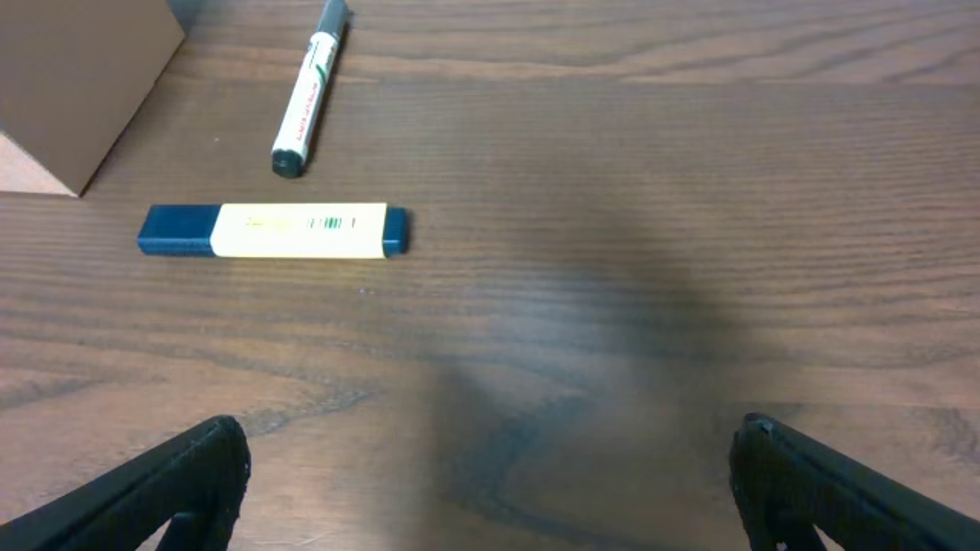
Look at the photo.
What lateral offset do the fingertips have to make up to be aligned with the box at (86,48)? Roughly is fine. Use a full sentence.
The left-right offset of the box at (86,48) with respect to the end effector is 20 centimetres left.
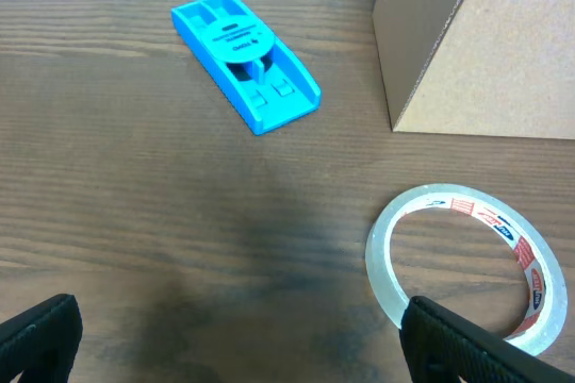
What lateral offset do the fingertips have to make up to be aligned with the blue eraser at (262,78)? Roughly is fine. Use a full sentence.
The left-right offset of the blue eraser at (262,78) with respect to the end effector is 2 centimetres right.
